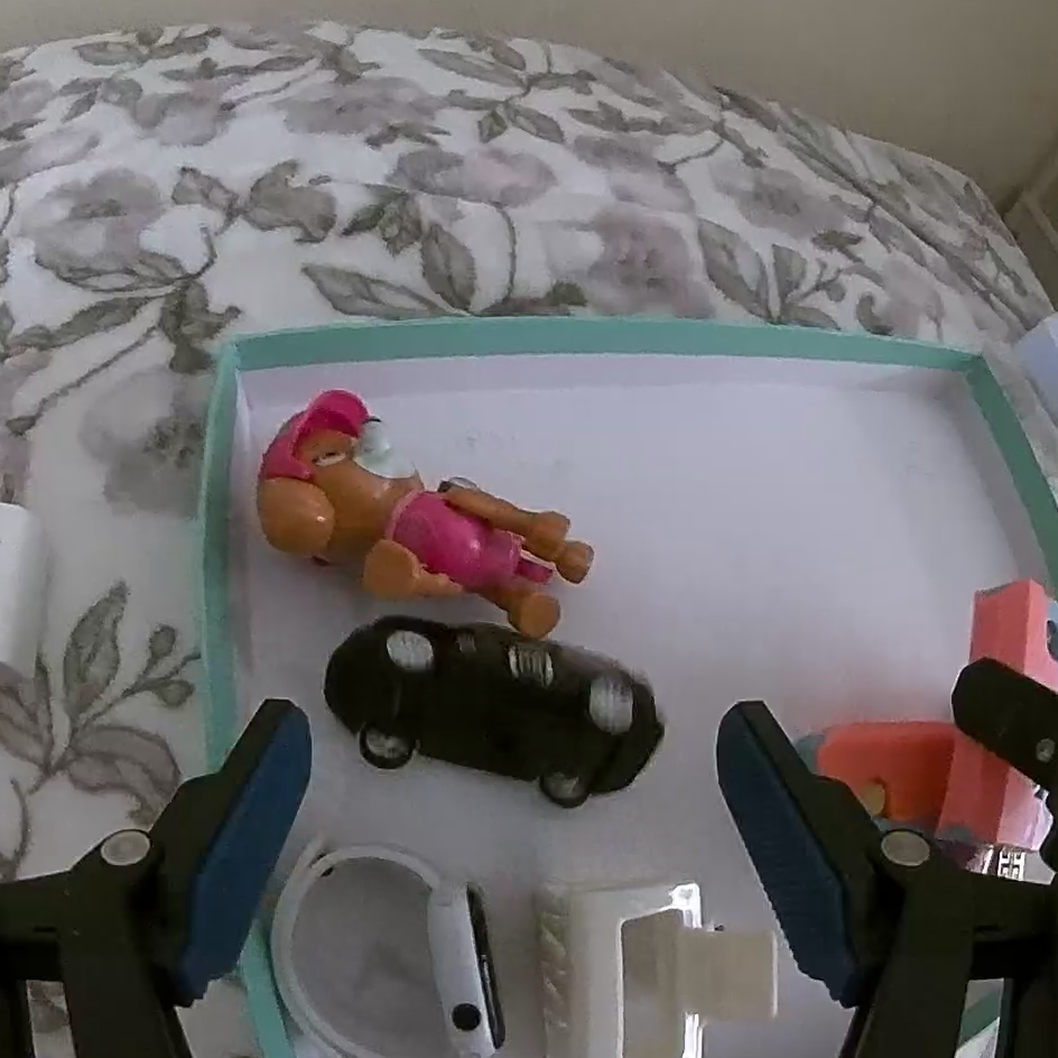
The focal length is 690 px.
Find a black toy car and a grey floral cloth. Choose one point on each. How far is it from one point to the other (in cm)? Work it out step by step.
Black toy car: pixel (478, 695), depth: about 13.9 cm
Grey floral cloth: pixel (66, 214), depth: about 21.4 cm
Gap in the image plane: about 23.6 cm
Depth gap = 21.4 - 13.9 = 7.5 cm
Total distance = sqrt(gap in the image plane^2 + depth gap^2) = sqrt(23.6^2 + 7.5^2) = 24.8 cm
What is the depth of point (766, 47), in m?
0.360
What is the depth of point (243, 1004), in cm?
12.6
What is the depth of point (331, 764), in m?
0.154
